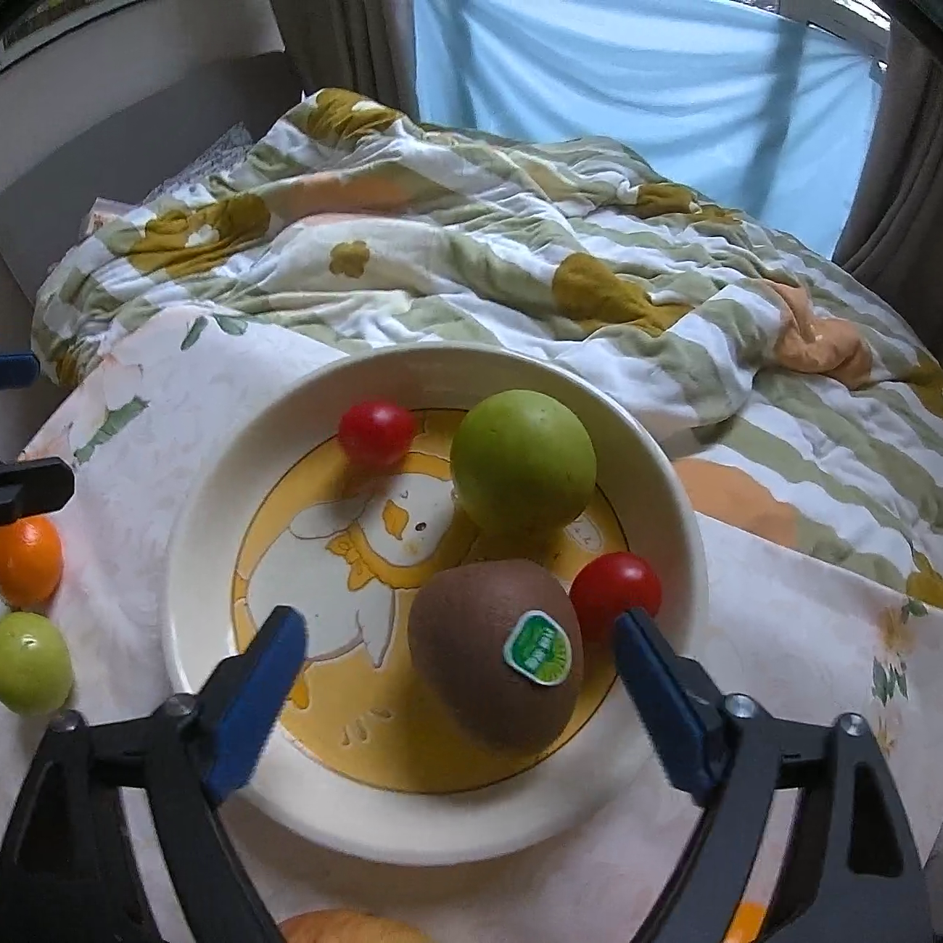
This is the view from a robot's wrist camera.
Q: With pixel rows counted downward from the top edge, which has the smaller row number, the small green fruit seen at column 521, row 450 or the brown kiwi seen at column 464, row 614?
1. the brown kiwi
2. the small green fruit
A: 2
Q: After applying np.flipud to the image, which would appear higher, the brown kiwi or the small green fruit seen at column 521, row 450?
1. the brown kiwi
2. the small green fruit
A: 1
